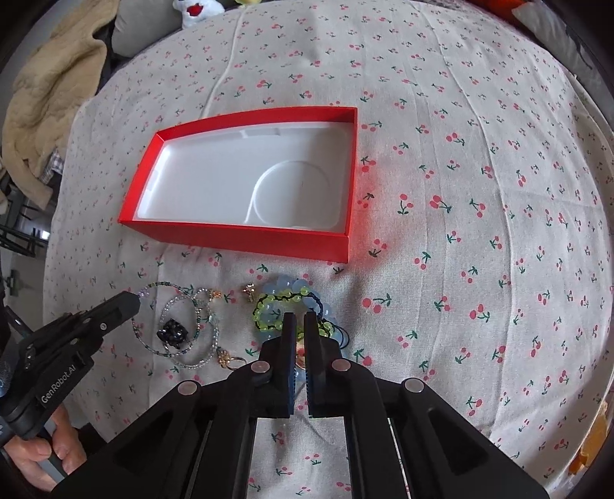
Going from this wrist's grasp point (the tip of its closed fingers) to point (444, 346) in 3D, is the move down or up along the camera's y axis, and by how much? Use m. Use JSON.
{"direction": "down", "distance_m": 0.023}

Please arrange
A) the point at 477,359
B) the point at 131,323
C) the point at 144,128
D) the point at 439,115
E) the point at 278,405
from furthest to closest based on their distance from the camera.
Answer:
the point at 144,128 → the point at 131,323 → the point at 439,115 → the point at 477,359 → the point at 278,405

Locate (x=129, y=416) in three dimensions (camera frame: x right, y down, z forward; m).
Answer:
(-0.184, 0.170, 0.160)

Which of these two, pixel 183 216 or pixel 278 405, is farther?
pixel 183 216

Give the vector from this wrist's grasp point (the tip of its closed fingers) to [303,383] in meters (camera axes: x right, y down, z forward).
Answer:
(0.001, 0.048, 0.014)

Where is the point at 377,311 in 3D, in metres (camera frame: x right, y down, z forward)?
(0.051, 0.034, 0.146)

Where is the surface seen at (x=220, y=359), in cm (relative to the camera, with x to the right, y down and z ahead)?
(-6.2, 7.8, 16.4)

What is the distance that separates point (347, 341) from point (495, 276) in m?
0.12

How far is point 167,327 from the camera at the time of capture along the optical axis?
0.17 m

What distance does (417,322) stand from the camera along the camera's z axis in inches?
5.43

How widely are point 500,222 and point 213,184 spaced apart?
0.23 metres

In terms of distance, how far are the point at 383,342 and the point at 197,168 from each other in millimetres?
190

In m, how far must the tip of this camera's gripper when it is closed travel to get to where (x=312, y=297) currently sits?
0.03

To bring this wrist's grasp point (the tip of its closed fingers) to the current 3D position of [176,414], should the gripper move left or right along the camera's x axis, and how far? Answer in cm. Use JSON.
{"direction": "left", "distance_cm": 3.6}

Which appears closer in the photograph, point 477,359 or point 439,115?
point 477,359

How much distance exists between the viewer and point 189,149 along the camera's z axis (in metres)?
0.17

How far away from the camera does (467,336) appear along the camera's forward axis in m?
0.13

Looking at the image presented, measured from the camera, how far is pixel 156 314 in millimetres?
183

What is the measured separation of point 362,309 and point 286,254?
64 mm

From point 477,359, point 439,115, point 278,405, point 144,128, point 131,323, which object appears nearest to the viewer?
point 278,405

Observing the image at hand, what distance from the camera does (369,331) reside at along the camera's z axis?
0.475ft

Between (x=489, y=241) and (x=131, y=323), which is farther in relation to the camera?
(x=131, y=323)

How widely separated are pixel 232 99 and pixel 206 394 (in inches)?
10.87

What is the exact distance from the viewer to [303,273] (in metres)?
0.17

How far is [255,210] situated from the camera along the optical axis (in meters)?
0.15

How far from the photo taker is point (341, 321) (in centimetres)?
15.3

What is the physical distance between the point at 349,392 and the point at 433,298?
0.11 metres
